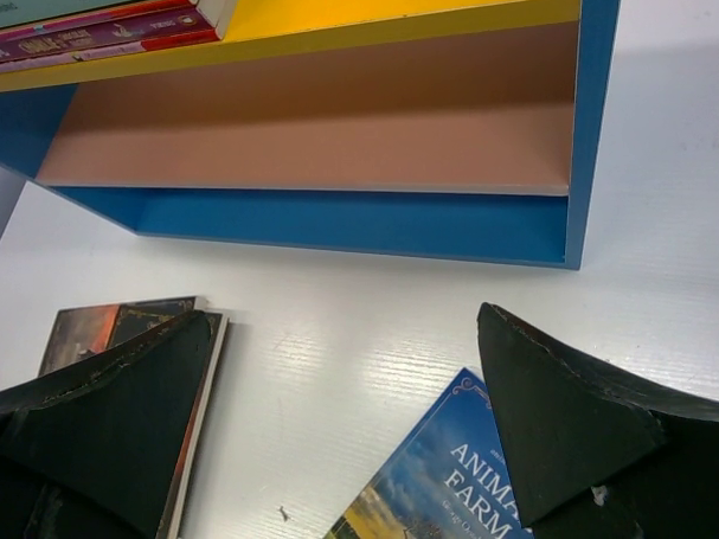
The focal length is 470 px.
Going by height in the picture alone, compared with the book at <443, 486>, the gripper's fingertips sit higher.
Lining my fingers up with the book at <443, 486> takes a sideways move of 69 millimetres to the right.
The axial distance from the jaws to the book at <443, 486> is 10 millimetres.
